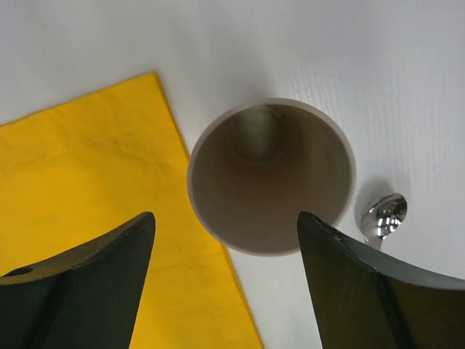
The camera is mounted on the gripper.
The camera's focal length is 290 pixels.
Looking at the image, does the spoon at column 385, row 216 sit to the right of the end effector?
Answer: Yes.
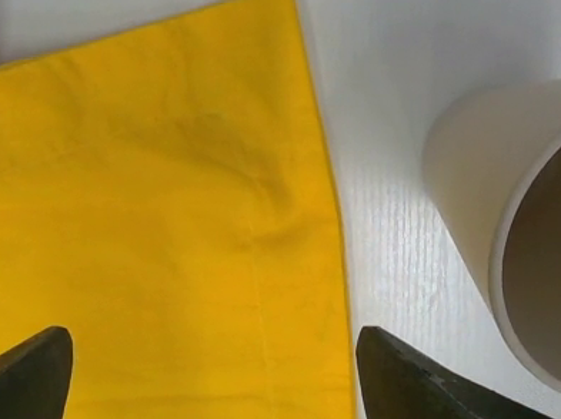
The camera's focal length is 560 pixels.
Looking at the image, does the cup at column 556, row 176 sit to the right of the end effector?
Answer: Yes.
